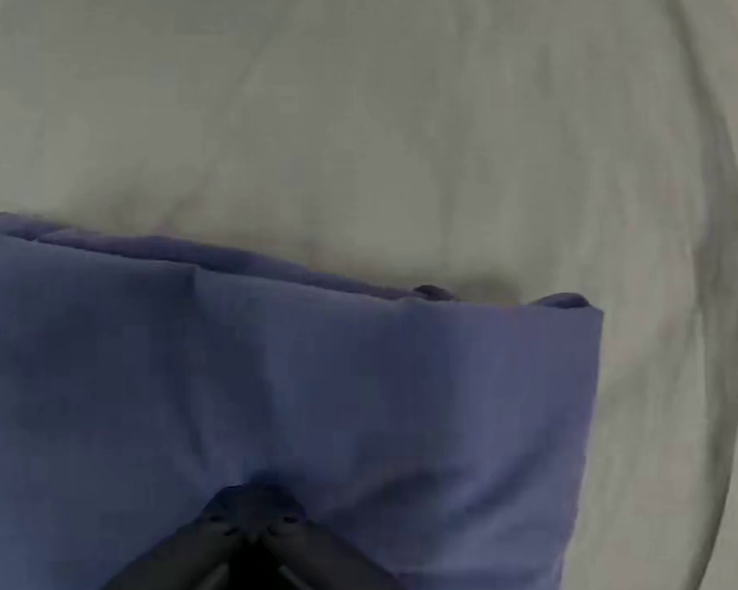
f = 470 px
camera depth of pixel column 378, row 145: 16.8 cm
pixel column 463, row 286 depth estimate: 14.9 cm
lens-to-pixel column 333, row 537 distance: 8.5 cm
pixel column 11, row 11 z distance from camera: 21.3 cm
range to pixel column 239, row 269: 13.8 cm
